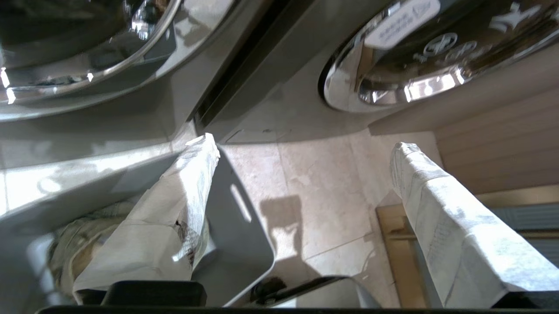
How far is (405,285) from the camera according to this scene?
104.2 cm

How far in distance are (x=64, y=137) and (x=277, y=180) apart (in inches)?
22.56

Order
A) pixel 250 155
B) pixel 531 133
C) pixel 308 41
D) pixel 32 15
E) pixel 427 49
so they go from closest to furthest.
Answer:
pixel 32 15 → pixel 308 41 → pixel 427 49 → pixel 250 155 → pixel 531 133

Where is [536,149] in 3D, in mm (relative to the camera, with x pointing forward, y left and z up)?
(1097, -1000, 49)

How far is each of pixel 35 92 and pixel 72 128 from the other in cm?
15.8

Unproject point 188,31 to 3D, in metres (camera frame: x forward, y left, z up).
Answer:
(0.303, 0.097, 0.140)

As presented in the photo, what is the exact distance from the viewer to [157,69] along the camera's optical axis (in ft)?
1.16

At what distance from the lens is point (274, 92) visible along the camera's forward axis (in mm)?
532

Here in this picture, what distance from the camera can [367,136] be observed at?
1194mm

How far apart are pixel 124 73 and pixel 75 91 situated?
2.43 inches

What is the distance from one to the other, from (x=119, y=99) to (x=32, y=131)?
147mm

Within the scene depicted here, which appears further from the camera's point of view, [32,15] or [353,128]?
[353,128]

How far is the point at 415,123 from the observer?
3.690 ft

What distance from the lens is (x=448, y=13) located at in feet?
1.34

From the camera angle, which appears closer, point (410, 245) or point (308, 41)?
point (308, 41)

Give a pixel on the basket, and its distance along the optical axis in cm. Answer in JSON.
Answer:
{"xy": [238, 235], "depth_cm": 62.0}

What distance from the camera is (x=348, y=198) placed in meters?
1.05

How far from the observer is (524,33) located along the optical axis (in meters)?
0.57
